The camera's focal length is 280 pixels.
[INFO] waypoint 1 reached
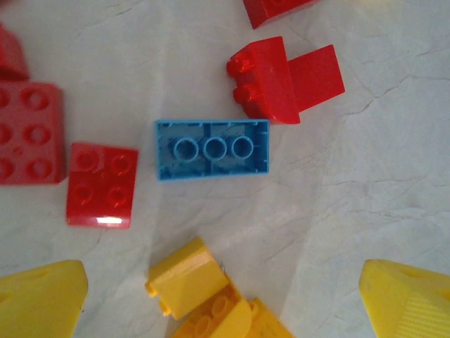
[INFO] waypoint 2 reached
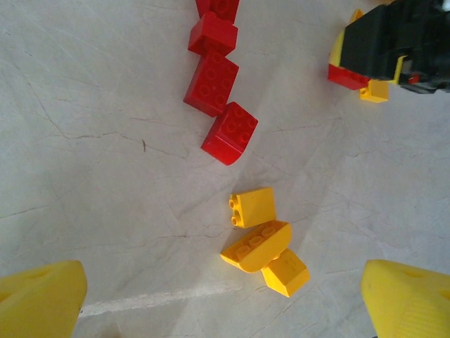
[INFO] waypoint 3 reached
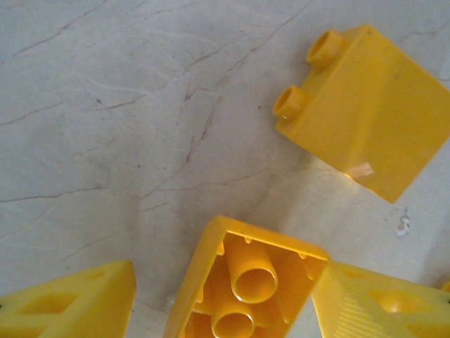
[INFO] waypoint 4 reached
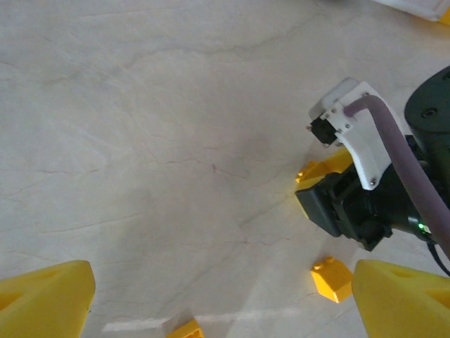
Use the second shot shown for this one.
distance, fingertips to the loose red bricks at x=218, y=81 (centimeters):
18.1
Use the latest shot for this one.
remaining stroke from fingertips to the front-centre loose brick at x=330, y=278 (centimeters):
14.1
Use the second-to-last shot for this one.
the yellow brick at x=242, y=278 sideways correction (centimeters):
0.6 to the right
